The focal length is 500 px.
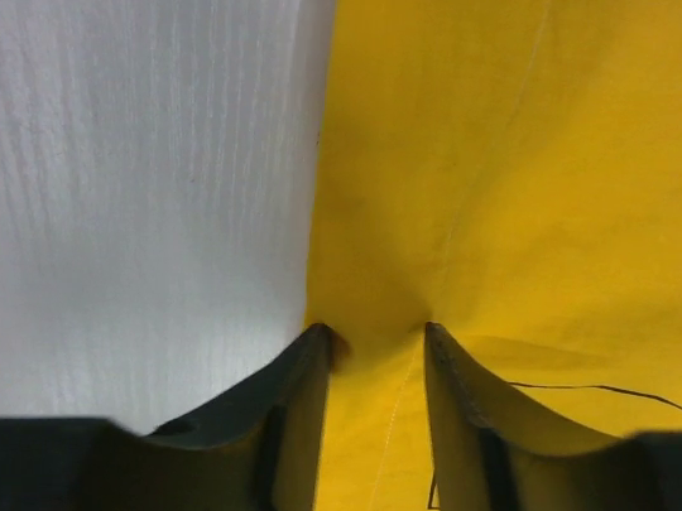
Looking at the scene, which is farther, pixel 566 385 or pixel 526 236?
pixel 566 385

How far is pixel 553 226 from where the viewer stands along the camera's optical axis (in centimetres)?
14.3

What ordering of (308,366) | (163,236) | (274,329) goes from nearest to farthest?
1. (308,366)
2. (163,236)
3. (274,329)

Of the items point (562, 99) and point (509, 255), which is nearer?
point (562, 99)

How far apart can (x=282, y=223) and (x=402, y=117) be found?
42mm

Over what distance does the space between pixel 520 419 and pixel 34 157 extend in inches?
4.65

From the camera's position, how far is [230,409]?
8.4 cm

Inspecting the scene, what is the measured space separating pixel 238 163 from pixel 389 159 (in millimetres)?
38

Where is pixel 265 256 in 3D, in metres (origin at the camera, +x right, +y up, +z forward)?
(-0.021, 0.000, 0.139)

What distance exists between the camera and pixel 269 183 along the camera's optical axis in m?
0.128

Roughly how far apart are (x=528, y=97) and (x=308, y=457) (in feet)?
0.328

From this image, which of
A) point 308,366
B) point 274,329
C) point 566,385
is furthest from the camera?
point 566,385

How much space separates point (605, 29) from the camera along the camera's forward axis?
0.113 m

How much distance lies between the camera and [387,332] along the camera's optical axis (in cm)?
15.5

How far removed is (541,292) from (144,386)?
13.1cm

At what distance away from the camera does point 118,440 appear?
38mm

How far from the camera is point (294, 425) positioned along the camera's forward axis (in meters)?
0.090

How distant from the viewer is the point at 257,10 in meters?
0.107

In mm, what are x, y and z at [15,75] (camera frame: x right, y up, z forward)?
(-68, 38, 109)

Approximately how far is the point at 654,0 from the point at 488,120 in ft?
0.149

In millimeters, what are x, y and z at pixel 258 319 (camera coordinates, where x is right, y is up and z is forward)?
(-25, -20, 151)

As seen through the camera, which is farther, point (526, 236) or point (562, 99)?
point (526, 236)

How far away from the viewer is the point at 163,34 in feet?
0.353
